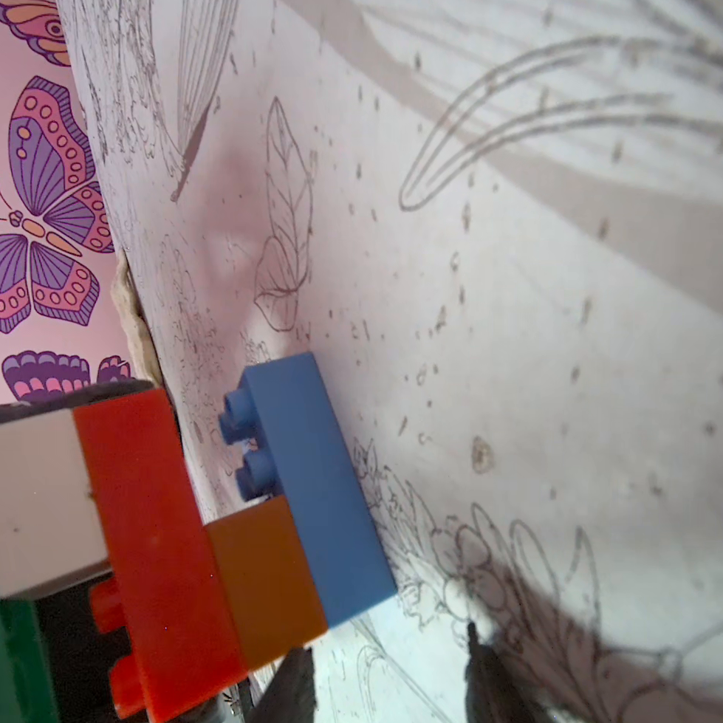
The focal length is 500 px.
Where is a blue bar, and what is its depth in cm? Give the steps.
Pixel: (312, 496)
Opposite edges: (255, 365), (347, 618)
Apparent size = √((347 - 255)² + (618 - 365)²) = 269 px
True size ≈ 6.2 cm
Depth = focal length × true size / apparent size = 500 × 6.2 / 269 = 11.5 cm
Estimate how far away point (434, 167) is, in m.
0.077
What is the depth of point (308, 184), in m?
0.115
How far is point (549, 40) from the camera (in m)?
0.056
